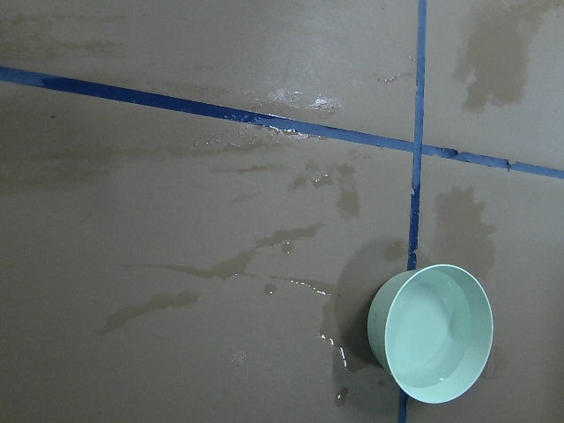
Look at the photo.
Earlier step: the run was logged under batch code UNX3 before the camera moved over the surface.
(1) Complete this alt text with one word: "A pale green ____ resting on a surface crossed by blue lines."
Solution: Bowl
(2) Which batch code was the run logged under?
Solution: The run was logged under batch code UNX3.
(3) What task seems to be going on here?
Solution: It looks like spilled liquid is being cleaned up, though no wiping is visible.
(4) If I'm looking through this camera, how far away is the mint-green bowl at (432,333)?
Solution: 39.5 cm
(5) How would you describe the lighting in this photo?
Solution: Rather dim and uneven
